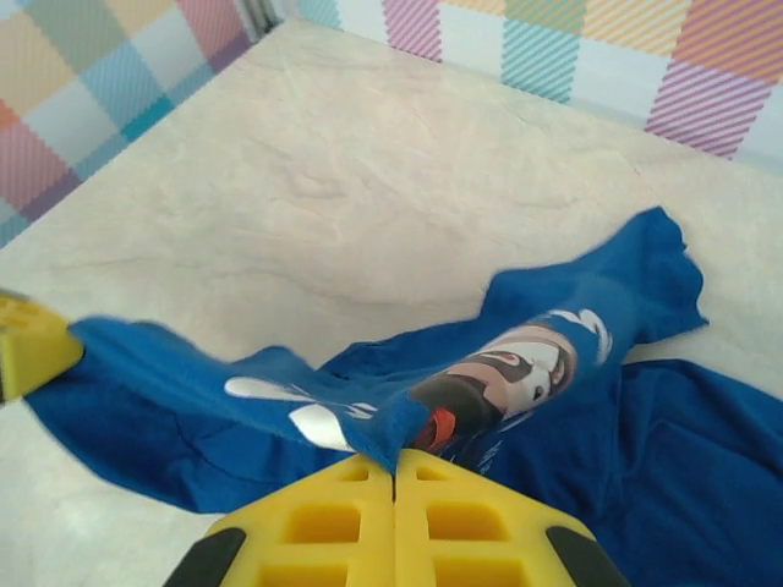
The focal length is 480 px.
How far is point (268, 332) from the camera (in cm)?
45.8
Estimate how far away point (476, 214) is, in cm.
48.7
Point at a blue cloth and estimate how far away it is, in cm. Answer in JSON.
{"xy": [658, 453], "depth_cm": 33.9}
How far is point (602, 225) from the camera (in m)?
0.455
